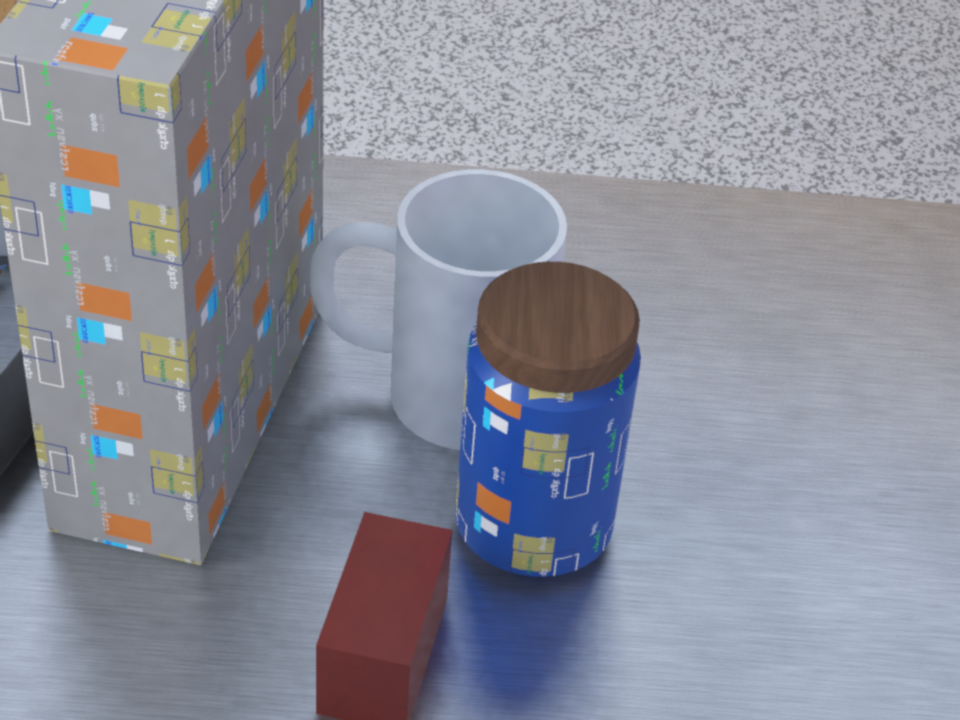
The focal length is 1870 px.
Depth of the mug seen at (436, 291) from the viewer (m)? approx. 0.724 m
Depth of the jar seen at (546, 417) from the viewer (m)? approx. 0.664 m
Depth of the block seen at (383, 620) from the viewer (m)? approx. 0.660 m
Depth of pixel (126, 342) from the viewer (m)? approx. 0.650 m
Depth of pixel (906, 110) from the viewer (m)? approx. 2.030 m
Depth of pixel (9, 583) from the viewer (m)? approx. 0.712 m
